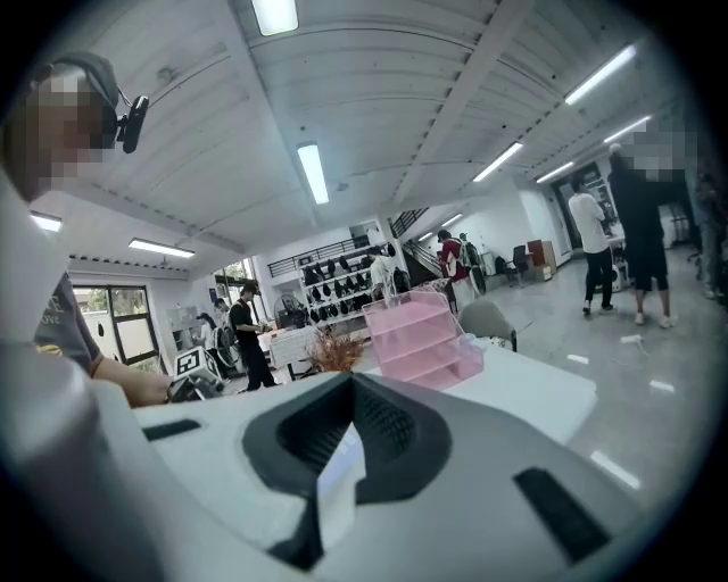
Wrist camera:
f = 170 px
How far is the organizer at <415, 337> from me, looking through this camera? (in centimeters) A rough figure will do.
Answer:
44 centimeters.
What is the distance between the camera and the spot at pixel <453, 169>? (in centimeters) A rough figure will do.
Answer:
278 centimeters.
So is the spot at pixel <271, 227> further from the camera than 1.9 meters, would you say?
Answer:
Yes.
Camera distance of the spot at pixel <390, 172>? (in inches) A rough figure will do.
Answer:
101 inches.
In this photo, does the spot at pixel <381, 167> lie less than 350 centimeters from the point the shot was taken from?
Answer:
Yes.
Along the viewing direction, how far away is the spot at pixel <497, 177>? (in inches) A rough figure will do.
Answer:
125 inches.
